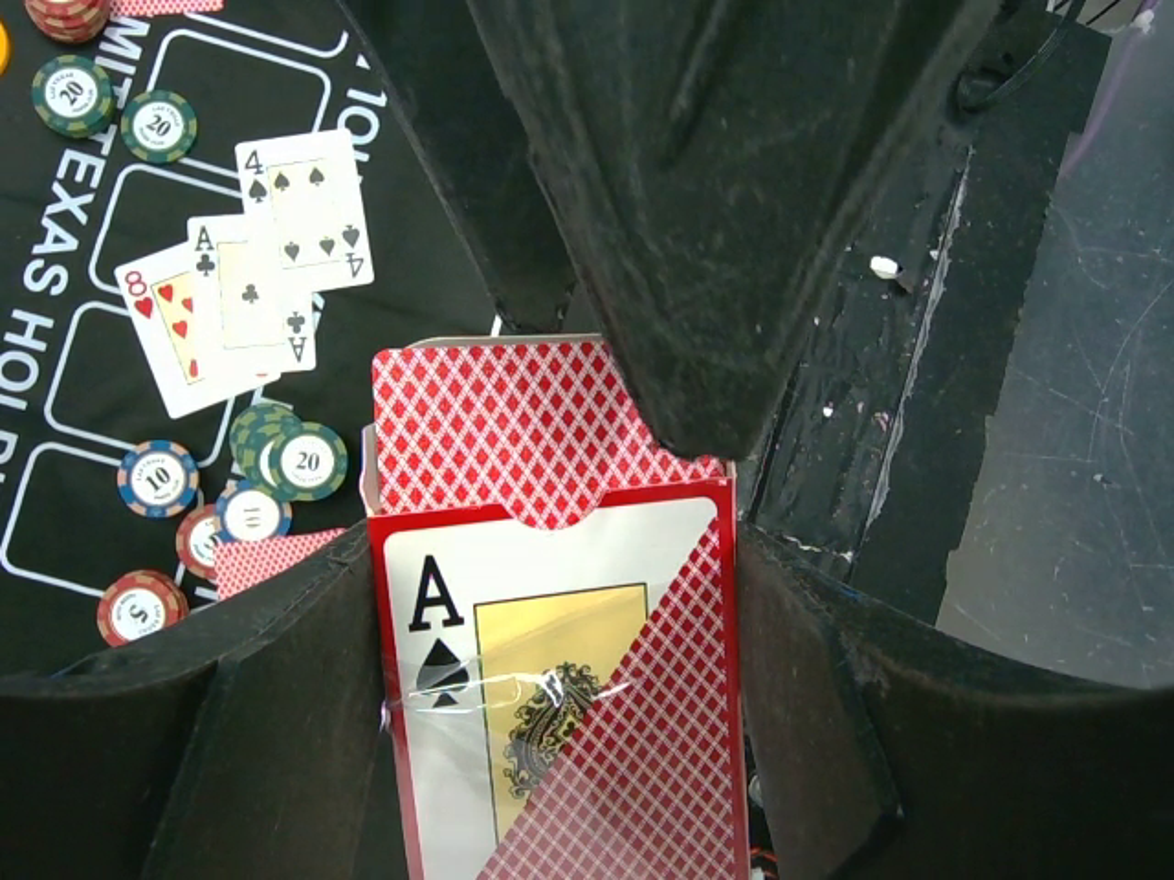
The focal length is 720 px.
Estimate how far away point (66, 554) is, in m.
0.376
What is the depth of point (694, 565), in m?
0.130
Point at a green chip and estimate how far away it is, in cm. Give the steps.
Position in the image: (160, 127)
Endpoints: (121, 126), (197, 126)
Size in pixels = 197 - 121 = 76 px
True size ≈ 4.0 cm
Depth = focal length × true size / size in pixels = 720 × 4.0 / 76 = 37.9 cm
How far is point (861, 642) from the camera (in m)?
0.083
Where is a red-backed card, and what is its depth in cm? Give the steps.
Position in the image: (556, 613)
Endpoints: (382, 619), (734, 605)
Size in pixels = √((734 - 382)² + (619 - 605)²) = 352 px
True size ≈ 6.3 cm
Depth = focal length × true size / size in pixels = 720 × 6.3 / 352 = 12.9 cm
